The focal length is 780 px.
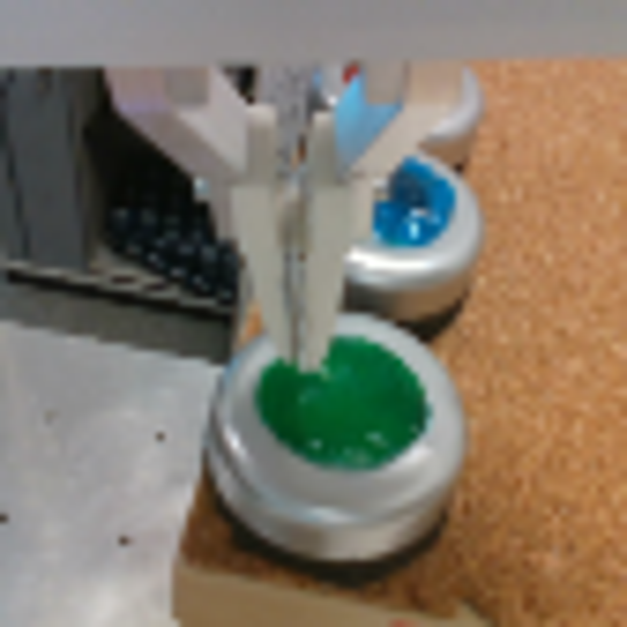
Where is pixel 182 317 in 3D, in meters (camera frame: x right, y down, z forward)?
(-0.337, 0.007, 1.913)

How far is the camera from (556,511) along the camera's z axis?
9.23 inches

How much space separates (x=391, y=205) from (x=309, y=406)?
81 mm

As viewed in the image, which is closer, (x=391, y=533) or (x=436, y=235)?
(x=391, y=533)

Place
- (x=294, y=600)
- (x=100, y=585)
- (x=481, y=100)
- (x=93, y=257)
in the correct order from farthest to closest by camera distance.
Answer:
(x=93, y=257) > (x=100, y=585) > (x=481, y=100) > (x=294, y=600)

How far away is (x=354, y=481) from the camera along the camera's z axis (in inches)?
7.52

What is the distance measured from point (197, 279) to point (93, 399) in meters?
1.155

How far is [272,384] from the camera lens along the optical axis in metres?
0.205

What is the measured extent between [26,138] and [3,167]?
10.8cm

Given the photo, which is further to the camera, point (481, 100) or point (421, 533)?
point (481, 100)

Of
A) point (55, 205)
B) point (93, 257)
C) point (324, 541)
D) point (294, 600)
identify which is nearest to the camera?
point (324, 541)

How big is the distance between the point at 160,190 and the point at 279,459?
185.4 cm

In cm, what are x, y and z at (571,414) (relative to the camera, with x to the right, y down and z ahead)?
(8.2, 3.3, 25.9)

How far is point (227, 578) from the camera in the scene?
21.1 cm

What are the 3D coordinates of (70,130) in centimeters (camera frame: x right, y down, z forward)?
(-50.8, -37.4, 160.3)

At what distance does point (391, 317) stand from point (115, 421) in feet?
1.777

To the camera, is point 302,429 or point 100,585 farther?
point 100,585

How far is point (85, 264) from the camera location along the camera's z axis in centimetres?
187.1

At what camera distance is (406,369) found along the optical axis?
0.213 m

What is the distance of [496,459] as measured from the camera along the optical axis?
0.244m

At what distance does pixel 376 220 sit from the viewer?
246 mm

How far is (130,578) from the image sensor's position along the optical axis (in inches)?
25.33

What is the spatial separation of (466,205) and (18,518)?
1.796 feet
